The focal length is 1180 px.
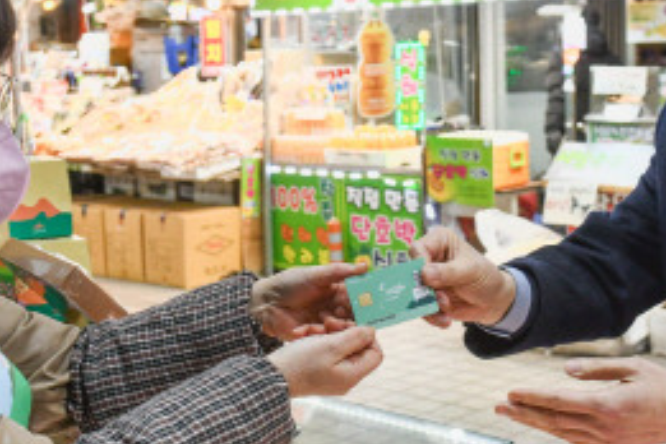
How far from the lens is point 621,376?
4.67 ft

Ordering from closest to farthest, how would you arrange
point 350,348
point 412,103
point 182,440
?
point 182,440, point 350,348, point 412,103

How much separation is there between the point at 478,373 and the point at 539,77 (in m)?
3.33

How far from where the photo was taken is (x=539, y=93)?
30.1 feet

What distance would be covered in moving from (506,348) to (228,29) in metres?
10.1

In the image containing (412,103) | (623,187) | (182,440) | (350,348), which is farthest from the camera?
(412,103)

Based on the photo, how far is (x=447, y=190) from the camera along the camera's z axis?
718cm

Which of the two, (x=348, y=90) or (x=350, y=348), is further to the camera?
(x=348, y=90)

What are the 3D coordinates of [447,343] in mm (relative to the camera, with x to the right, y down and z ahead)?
(703, 742, 7254)

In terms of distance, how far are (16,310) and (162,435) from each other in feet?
1.88

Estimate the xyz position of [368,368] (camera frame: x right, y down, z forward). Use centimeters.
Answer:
(5, 20, 164)

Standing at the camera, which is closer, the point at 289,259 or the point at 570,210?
the point at 570,210

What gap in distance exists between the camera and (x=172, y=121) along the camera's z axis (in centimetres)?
965

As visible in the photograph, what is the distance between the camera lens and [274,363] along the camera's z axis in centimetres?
155

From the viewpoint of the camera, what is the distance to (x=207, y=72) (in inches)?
420

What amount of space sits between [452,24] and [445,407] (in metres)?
3.25

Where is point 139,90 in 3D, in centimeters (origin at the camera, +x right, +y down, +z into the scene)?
(-212, -144, 1294)

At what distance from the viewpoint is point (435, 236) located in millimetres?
1910

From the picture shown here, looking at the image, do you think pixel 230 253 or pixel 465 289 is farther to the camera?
pixel 230 253

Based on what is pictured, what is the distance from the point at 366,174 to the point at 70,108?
4.18 m

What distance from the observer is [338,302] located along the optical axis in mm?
1944

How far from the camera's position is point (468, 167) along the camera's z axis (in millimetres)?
7079

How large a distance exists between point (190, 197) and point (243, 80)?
1.30 m
